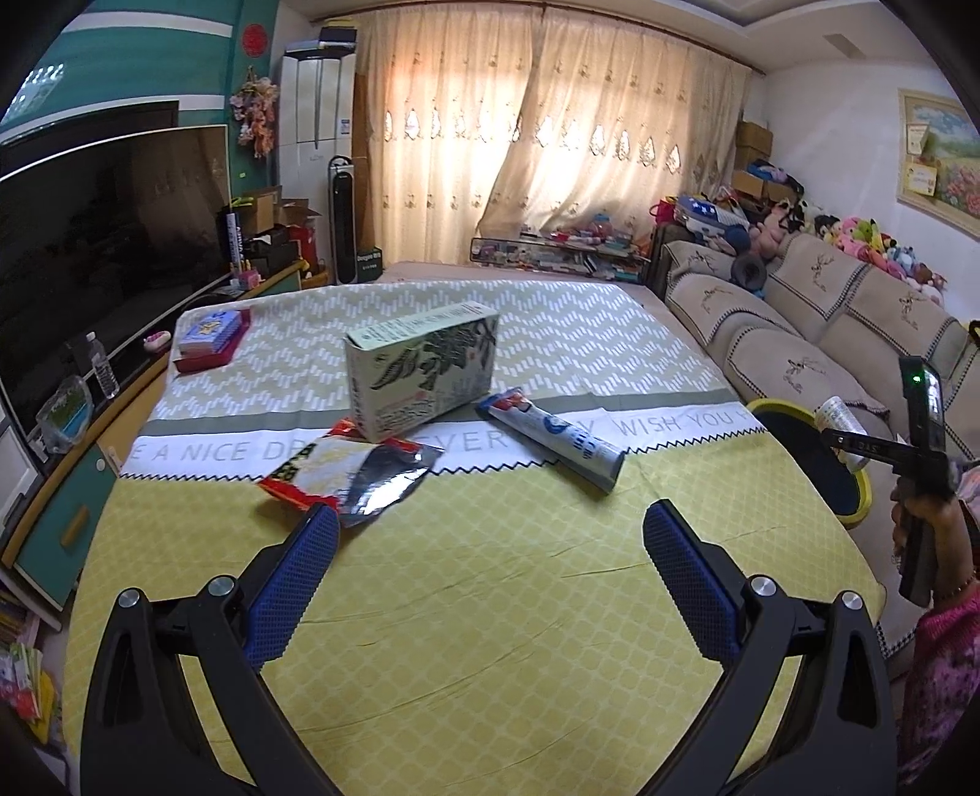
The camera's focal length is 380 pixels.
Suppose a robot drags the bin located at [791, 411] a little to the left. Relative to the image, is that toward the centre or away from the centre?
Toward the centre.
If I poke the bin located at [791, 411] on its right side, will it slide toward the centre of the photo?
Yes.
